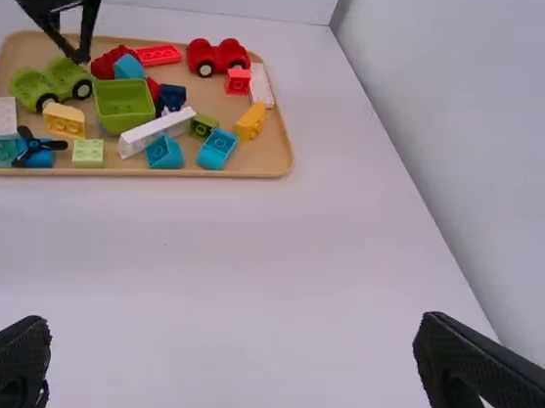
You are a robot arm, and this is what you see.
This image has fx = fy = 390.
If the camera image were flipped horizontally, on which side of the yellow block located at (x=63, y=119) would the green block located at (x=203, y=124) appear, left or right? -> left
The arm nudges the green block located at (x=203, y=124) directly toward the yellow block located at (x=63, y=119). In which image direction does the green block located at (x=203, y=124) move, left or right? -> left
